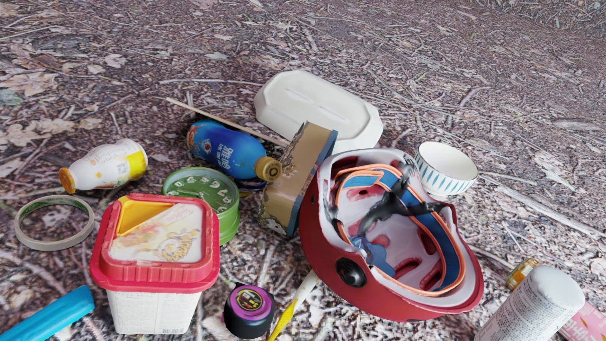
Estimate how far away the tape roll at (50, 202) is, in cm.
53.5
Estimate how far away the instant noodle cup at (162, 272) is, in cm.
45.2
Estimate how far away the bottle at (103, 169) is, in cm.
59.5
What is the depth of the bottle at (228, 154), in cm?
63.4
